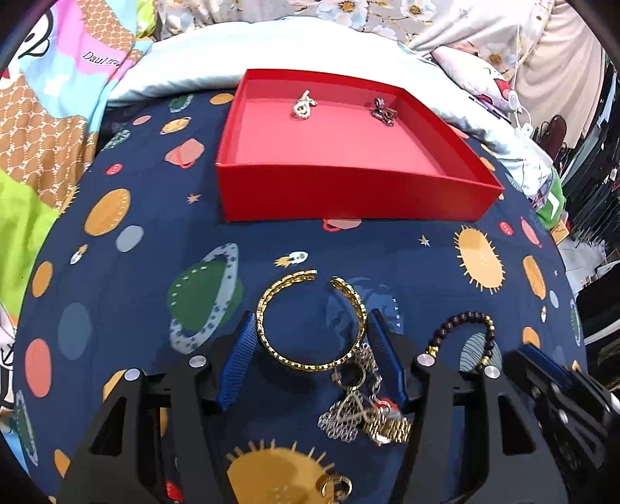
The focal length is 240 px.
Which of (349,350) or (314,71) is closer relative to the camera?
(349,350)

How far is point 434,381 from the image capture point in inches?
2.38

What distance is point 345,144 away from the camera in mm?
237

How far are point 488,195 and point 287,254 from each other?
18.5cm

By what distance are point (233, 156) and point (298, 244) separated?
0.105 metres

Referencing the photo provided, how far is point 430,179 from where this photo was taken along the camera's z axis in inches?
5.72

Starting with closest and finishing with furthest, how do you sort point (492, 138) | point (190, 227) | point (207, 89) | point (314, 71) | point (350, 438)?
point (350, 438)
point (190, 227)
point (314, 71)
point (207, 89)
point (492, 138)

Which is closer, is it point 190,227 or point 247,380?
point 247,380

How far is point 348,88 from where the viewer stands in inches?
11.17

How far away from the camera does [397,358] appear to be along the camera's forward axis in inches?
2.99

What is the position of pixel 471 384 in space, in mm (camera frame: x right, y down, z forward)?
(58, 47, 61)

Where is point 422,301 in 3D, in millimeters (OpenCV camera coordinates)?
(78, 34, 150)

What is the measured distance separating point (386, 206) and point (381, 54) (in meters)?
0.807

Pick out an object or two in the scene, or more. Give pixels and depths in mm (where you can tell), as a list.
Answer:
- space-print bed sheet (388, 248): 168 mm
- red cardboard tray (349, 186): 147 mm
- open gold chain-link cuff bangle (310, 322)

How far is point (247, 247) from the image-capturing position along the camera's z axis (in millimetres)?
153

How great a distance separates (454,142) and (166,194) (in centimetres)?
29.8

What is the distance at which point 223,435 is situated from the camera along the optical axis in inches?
3.56

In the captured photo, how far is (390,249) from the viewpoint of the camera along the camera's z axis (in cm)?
16.8
